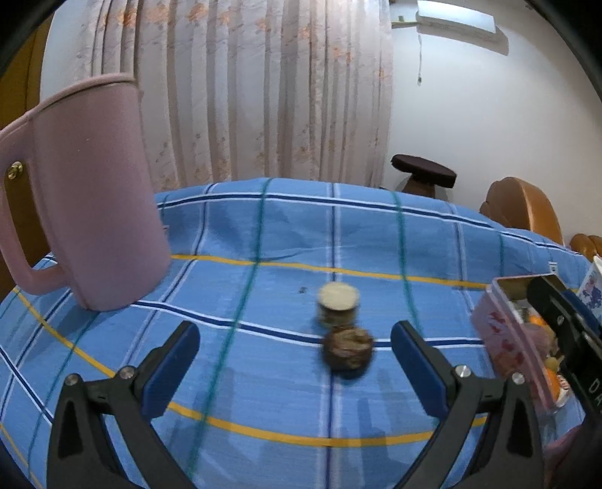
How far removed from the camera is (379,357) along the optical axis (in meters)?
0.157

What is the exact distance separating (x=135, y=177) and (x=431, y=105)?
252.0cm

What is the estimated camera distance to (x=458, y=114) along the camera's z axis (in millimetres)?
1476

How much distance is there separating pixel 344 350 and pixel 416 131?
2486mm

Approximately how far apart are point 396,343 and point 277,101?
1.173 meters

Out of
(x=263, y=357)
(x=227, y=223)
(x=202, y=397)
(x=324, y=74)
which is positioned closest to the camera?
(x=202, y=397)

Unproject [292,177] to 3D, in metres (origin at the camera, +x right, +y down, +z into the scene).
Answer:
(-0.013, -0.450, 1.248)

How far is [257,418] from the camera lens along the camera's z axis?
11.7 centimetres

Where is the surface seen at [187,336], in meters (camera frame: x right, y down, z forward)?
(-0.050, 0.037, 0.095)

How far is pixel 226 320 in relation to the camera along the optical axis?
0.588 ft

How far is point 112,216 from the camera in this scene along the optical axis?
0.490 ft

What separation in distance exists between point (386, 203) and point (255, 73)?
96.9 cm

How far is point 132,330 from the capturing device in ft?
0.517

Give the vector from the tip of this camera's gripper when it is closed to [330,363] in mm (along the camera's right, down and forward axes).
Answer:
(25, 38, 14)

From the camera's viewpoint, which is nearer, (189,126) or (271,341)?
(271,341)

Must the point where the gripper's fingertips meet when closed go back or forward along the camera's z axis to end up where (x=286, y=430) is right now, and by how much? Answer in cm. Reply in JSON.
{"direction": "back", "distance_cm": 1.9}

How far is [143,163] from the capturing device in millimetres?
175

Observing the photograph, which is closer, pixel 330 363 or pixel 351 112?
pixel 330 363

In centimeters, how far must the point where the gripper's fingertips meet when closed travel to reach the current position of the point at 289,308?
6.4

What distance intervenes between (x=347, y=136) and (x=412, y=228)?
1.608 metres

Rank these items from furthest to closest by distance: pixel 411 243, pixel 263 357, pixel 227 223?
pixel 227 223 > pixel 411 243 > pixel 263 357

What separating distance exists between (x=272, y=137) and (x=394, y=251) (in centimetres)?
103.4

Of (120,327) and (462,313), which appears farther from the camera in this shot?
(462,313)

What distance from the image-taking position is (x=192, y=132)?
70.8cm

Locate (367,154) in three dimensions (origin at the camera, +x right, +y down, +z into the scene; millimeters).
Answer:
(662, -937, 1866)

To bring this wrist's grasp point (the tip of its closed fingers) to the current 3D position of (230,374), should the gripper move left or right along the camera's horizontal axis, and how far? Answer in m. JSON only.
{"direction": "left", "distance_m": 0.044}

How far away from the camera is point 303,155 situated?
3.841ft
